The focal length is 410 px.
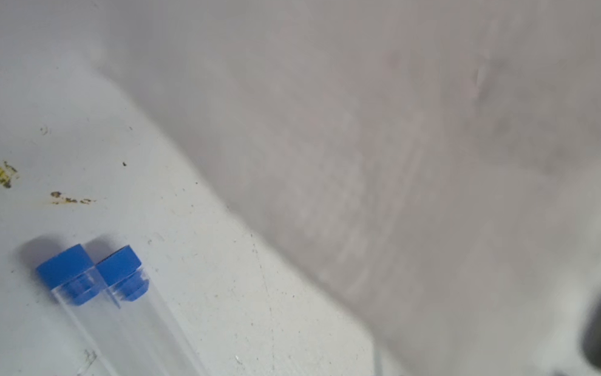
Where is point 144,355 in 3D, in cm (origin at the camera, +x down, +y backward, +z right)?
(6.8, -20.6, -6.5)

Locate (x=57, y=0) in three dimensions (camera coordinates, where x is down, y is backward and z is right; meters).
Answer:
(-0.087, -0.225, -0.114)

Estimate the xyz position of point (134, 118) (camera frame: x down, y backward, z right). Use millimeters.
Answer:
(-35, -235, -82)

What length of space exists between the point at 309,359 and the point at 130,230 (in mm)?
130

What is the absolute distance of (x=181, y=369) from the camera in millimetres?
215

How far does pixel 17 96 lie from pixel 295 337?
0.181 metres

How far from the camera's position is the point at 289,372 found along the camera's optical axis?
0.256 meters

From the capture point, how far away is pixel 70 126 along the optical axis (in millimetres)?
212

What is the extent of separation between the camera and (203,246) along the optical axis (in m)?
0.241

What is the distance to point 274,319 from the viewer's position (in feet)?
0.849

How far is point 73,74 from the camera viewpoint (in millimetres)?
220

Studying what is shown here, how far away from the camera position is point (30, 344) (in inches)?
7.17

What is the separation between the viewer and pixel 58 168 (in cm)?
20.5

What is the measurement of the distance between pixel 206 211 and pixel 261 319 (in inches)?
2.62

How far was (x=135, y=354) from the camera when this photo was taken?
204mm
